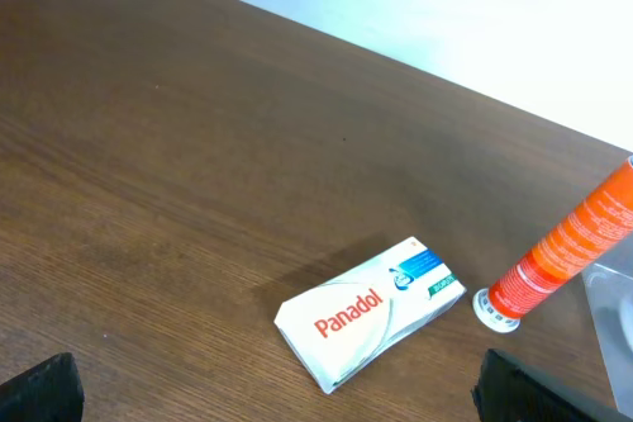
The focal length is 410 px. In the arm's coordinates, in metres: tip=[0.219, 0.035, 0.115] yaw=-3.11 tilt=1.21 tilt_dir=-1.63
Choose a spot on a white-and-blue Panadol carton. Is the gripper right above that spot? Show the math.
White-and-blue Panadol carton: at (342, 322)
Going straight down, the gripper lands: below the image
Offset right in the image ≈ 0.059 m
Offset up in the image ≈ 0.077 m
Image right, in the arm's axes = (cos(yaw), sin(yaw)) = (cos(-3.11), sin(-3.11)) = (-1.000, -0.032)
Image up, in the arm's axes = (-sin(yaw), cos(yaw)) = (0.032, -1.000)
Move = offset right * image right + offset up * image up = 0.059 * (-1.000, -0.032) + 0.077 * (0.032, -1.000) = (-0.057, -0.079) m
Target = tip + move = (0.219, 0.035) + (-0.057, -0.079) = (0.162, -0.044) m
Length of the move = sqrt((-0.057)^2 + (-0.079)^2) = 0.097 m
Lined up (within 0.02 m)? 0.097 >= 0.02, so no
